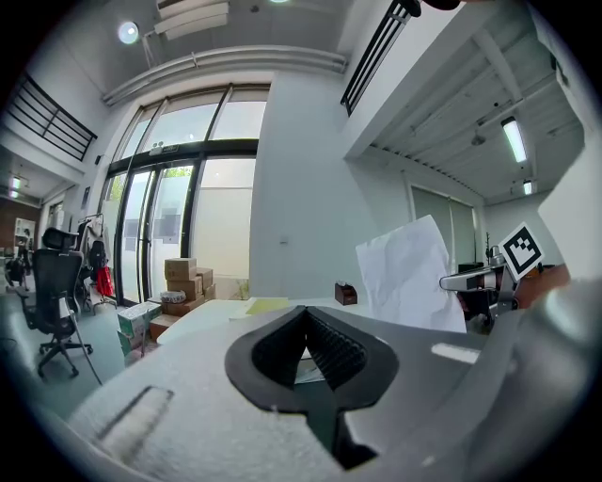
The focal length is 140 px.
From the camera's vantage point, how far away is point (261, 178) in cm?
155.2

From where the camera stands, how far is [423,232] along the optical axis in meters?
0.245

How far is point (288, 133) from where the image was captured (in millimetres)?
1670

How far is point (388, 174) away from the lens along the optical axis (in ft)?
6.227

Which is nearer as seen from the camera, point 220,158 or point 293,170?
point 293,170

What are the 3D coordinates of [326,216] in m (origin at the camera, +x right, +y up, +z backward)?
(0.276, 0.270, -1.646)

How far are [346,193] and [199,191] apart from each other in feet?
6.678

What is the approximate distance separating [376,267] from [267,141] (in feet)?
6.468

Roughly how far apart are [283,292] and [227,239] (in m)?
0.992

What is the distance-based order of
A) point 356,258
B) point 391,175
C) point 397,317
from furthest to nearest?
point 391,175 > point 356,258 > point 397,317

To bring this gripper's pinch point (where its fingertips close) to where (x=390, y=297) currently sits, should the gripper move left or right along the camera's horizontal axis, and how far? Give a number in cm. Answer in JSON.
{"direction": "right", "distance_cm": 18.9}

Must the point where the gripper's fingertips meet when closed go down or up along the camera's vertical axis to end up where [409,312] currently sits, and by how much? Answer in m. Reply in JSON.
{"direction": "down", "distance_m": 0.104}

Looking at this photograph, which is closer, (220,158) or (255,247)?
(255,247)

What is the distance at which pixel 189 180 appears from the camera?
1637 mm

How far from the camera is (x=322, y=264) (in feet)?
5.198

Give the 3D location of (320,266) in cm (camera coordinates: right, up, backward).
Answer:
(19.0, -31.6, -157.8)

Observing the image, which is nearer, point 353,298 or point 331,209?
point 353,298

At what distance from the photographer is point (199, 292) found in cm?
110.5

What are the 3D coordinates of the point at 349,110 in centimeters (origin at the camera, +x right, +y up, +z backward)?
(73.9, 206.5, -176.3)

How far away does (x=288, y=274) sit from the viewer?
1.510m

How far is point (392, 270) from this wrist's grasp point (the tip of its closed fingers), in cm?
25.0

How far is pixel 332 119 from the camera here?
71.79 inches

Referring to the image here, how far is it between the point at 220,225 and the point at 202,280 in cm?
78.7

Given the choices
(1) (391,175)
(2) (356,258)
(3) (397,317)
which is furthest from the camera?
(1) (391,175)

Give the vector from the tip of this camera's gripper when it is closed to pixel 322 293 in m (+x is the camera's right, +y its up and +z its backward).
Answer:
(0.206, -0.568, -1.444)

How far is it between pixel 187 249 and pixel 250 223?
0.998 m

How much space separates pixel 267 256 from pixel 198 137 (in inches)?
89.36
